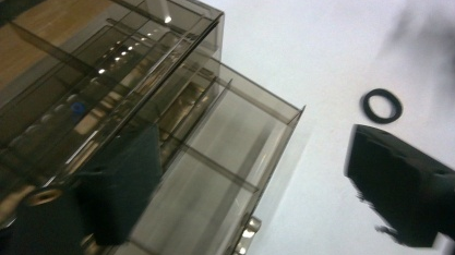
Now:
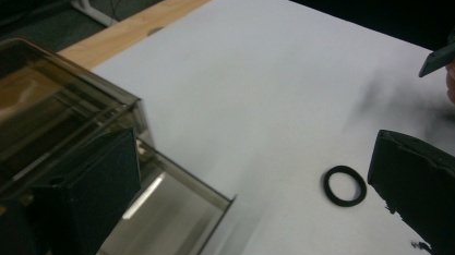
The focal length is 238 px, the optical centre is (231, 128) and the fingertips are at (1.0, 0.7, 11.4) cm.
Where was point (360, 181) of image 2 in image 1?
[396, 102]
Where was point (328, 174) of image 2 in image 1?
[367, 96]
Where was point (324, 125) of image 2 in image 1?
[360, 53]
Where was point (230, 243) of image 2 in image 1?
[287, 154]
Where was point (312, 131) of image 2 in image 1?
[350, 58]
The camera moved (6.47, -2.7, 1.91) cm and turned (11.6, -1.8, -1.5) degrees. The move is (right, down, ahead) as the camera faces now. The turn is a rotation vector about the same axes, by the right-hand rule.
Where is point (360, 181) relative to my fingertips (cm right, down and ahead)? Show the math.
In image 1: (396, 102)
Lens distortion: small
Without the rotation = (396, 102) rotated by (-11.6, 1.8, 1.5) degrees = (407, 155)
Parallax in x = 407 - 360 = 47 px
Pixels from centre = 407 - 231 = 176 px
Depth = (focal length * move right - pixels from centre * move ahead) / parallax = (238 * 6.47 - 176 * 1.91) / 47 = (1539.86 - 336.16) / 47 = 1203.7 / 47 = 25.6 cm
Right of the camera: about 14.1 cm
Down from the camera: about 5.7 cm
From the fingertips = (right, down, depth) - fingertips = (14.1, 5.7, 25.6) - (1.0, 0.7, 11.4) = (13.1, 5.0, 14.2) cm
Between the fingers? no
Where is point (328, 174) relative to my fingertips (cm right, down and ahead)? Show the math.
In image 1: (367, 96)
Lens distortion: small
Without the rotation = (367, 96) rotated by (-11.6, 1.8, 1.5) degrees = (377, 148)
Parallax in x = 377 - 328 = 49 px
Pixels from centre = 377 - 231 = 146 px
Depth = (focal length * move right - pixels from centre * move ahead) / parallax = (238 * 6.47 - 146 * 1.91) / 49 = (1539.86 - 278.86) / 49 = 1261 / 49 = 25.7 cm
Right of the camera = (x - centre x) * depth / focal length = (328 - 231) * 25.7 / 238 = 10.5 cm
Down from the camera = (y - centre y) * depth / focal length = (174 - 128) * 25.7 / 238 = 5.0 cm
From the fingertips = (right, down, depth) - fingertips = (10.5, 5.0, 25.7) - (1.0, 0.7, 11.4) = (9.5, 4.3, 14.3) cm
Between the fingers? no
